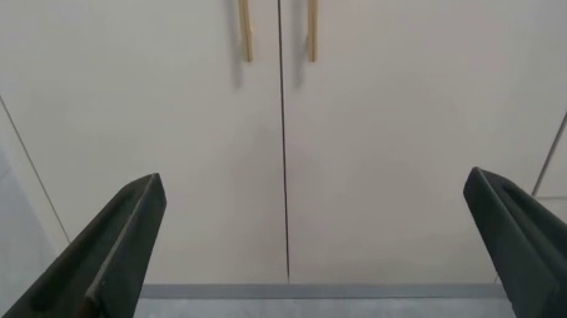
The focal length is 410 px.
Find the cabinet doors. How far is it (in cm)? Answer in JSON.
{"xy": [413, 135], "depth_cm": 59.7}
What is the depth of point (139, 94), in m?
0.563
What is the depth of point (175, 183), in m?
0.655
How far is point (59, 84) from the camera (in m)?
0.556
